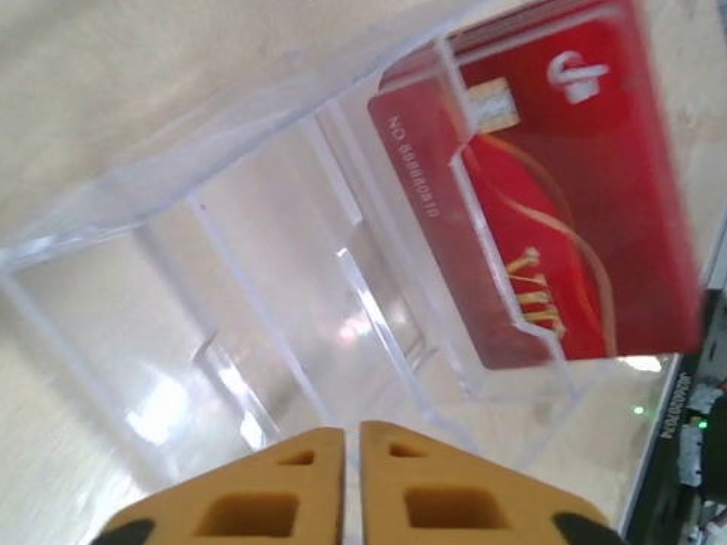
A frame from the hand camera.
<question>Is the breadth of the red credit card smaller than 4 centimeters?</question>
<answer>no</answer>
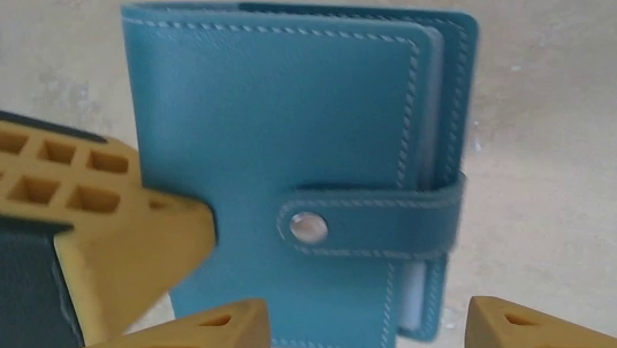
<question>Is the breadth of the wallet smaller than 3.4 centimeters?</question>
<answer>no</answer>
